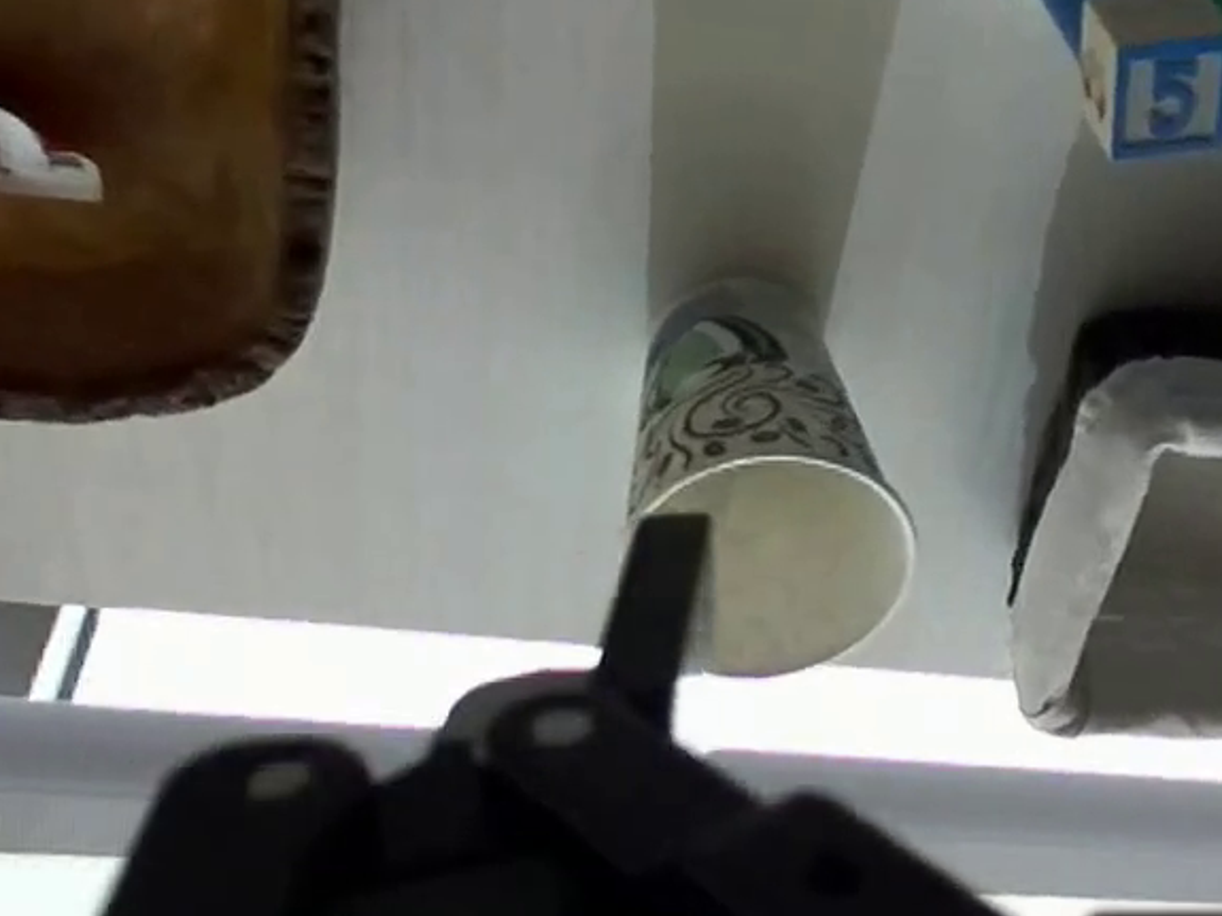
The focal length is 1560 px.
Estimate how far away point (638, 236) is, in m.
0.507
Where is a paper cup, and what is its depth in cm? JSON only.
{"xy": [751, 455], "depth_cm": 42.4}
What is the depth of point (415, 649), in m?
0.604
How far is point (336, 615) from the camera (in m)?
0.587
